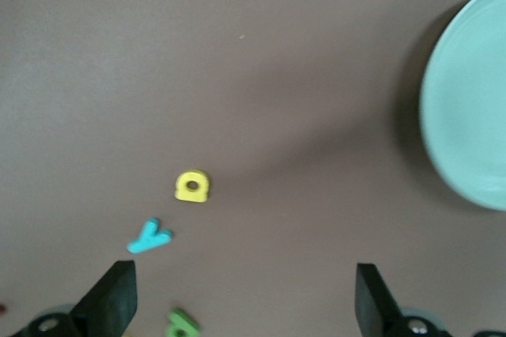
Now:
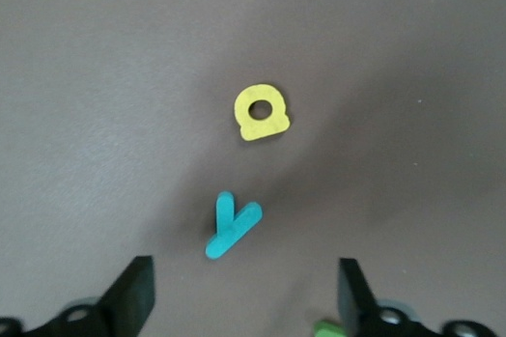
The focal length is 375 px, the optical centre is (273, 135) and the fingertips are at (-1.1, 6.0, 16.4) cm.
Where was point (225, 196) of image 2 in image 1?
[153, 223]
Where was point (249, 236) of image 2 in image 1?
[158, 248]
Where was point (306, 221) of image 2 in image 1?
[195, 252]
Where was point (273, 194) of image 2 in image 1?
[182, 231]
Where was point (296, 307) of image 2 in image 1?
[166, 295]
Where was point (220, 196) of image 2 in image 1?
[150, 221]
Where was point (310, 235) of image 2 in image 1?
[194, 260]
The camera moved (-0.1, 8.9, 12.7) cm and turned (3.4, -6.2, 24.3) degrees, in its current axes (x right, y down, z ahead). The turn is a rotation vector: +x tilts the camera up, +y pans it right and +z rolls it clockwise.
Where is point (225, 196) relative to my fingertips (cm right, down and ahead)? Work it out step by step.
In image 1: (153, 223)
Lens distortion: small
With the camera's turn undone = (153, 223) rotated by (-3.4, 6.2, -24.3) degrees = (244, 277)
Parallax in y = 277 - 196 = 81 px
Pixels from centre = 277 - 135 = 142 px
Depth = (focal length · move down - pixels from centre · move ahead) / parallax = (375 · 8.9 - 142 · 12.7) / 81 = (3337.5 - 1803.4) / 81 = 1534.1 / 81 = 18.9 cm
Right of the camera = (x - centre x) · depth / focal length = (225 - 273) · 18.9 / 375 = -2.4 cm
Down from the camera = (y - centre y) · depth / focal length = (196 - 135) · 18.9 / 375 = 3.1 cm
Offset = (right, down, depth) - fingertips = (-2.4, 3.1, 18.9) - (-1.1, 6.0, 16.4) = (-1.3, -2.9, 2.5) cm
Would the fingertips close on that exact spot? no
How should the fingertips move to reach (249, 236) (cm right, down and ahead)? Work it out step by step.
In image 1: (158, 248)
Lens distortion: small
With the camera's turn undone = (158, 248) rotated by (-3.4, 6.2, -24.3) degrees = (259, 299)
Parallax in y = 299 - 236 = 63 px
Pixels from centre = 299 - 135 = 164 px
Depth = (focal length · move down - pixels from centre · move ahead) / parallax = (375 · 8.9 - 164 · 12.7) / 63 = (3337.5 - 2082.8) / 63 = 1254.7 / 63 = 19.9 cm
Right of the camera = (x - centre x) · depth / focal length = (249 - 273) · 19.9 / 375 = -1.3 cm
Down from the camera = (y - centre y) · depth / focal length = (236 - 135) · 19.9 / 375 = 5.4 cm
Offset = (right, down, depth) - fingertips = (-1.3, 5.4, 19.9) - (-1.1, 6.0, 16.4) = (-0.2, -0.6, 3.5) cm
Would the fingertips close on that exact spot? no
